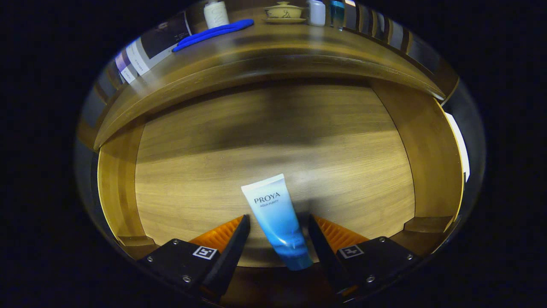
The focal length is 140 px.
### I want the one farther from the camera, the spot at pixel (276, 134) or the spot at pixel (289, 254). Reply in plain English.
Looks like the spot at pixel (276, 134).

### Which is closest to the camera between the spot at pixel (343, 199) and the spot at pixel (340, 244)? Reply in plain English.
It's the spot at pixel (340, 244).

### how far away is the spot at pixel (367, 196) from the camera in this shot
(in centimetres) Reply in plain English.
It's about 14.4 centimeters away.

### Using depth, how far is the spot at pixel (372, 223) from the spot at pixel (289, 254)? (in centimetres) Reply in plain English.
I get 11.5 centimeters.

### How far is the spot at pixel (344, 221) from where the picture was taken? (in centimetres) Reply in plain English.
Maybe 13.9 centimeters.

